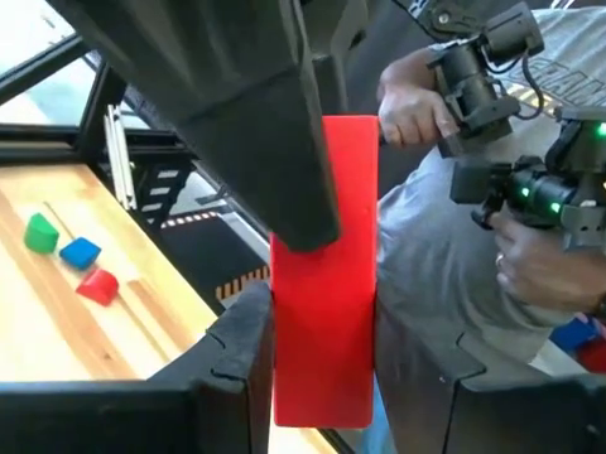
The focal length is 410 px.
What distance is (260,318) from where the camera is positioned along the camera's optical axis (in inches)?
3.17

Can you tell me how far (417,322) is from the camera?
0.260 ft

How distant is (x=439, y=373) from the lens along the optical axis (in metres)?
0.063

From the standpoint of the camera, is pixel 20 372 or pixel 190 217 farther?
pixel 190 217

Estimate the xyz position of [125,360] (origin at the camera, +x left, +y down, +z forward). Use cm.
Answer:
(18.3, 13.7, 40.9)

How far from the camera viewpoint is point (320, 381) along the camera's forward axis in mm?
100

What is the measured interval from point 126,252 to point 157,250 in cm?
4.5

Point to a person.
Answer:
(505, 252)

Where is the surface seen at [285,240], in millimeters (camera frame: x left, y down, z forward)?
(4, 3, 90)

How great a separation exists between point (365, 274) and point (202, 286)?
0.489 metres

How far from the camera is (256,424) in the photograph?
0.067m

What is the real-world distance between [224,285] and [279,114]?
1.774 meters

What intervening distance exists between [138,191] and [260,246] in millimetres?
1500

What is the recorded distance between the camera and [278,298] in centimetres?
9.7

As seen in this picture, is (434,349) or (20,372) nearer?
(434,349)

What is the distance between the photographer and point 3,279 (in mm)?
397

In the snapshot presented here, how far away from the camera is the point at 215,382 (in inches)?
2.15

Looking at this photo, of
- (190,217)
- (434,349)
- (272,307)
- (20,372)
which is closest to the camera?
(434,349)
